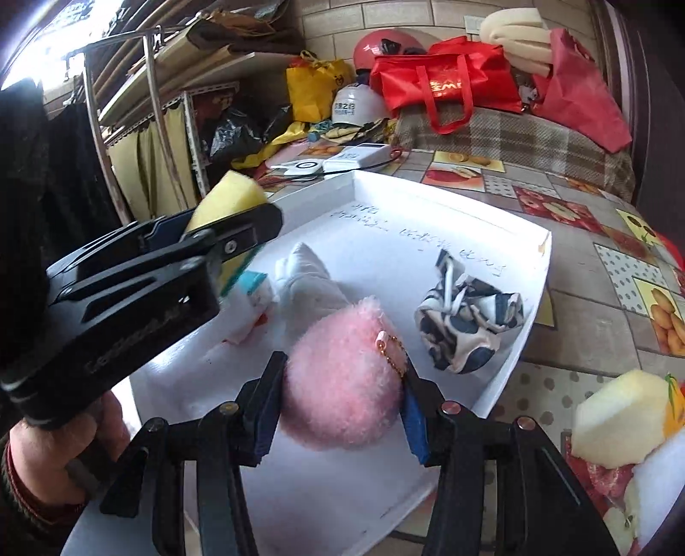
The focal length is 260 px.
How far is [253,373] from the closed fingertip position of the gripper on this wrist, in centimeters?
6.4

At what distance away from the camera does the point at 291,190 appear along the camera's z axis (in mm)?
399

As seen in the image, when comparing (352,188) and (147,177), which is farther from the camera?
(147,177)

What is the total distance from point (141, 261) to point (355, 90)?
0.894 meters

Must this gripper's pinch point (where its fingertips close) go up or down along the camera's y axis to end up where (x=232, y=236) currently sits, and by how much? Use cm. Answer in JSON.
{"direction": "up", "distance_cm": 5.9}

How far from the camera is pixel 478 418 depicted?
6.8 cm

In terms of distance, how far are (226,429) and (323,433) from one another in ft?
0.127

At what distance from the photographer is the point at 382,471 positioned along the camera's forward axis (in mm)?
105

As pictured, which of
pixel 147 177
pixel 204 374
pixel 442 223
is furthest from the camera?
pixel 147 177

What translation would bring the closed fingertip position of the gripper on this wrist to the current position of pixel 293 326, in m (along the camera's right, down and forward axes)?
(-0.029, -0.015, 0.030)

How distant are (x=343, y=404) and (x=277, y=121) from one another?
98.6 cm

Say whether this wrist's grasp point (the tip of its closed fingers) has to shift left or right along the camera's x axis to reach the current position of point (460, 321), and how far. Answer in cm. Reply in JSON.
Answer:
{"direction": "right", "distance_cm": 6.1}

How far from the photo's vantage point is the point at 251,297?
172 mm

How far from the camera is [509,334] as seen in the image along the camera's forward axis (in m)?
0.137

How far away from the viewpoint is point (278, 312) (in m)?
0.193

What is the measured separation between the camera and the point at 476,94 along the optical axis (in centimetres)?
45.2

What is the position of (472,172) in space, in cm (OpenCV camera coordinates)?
(24.5, -21.8, 41.1)

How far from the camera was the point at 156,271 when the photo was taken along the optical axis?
7.0 cm

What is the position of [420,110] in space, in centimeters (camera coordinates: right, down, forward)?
(21.5, -48.0, 56.5)

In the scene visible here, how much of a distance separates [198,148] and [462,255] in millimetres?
1031

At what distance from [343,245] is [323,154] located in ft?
1.366

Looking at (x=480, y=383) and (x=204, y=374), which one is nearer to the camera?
(x=480, y=383)

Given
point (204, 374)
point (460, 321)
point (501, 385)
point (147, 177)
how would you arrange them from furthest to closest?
point (147, 177) > point (204, 374) > point (460, 321) > point (501, 385)

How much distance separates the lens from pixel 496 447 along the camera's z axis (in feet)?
0.197

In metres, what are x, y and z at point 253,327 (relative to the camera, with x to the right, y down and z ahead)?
(-0.063, 0.027, 0.185)

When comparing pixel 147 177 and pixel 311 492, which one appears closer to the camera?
pixel 311 492

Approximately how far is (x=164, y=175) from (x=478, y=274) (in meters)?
1.329
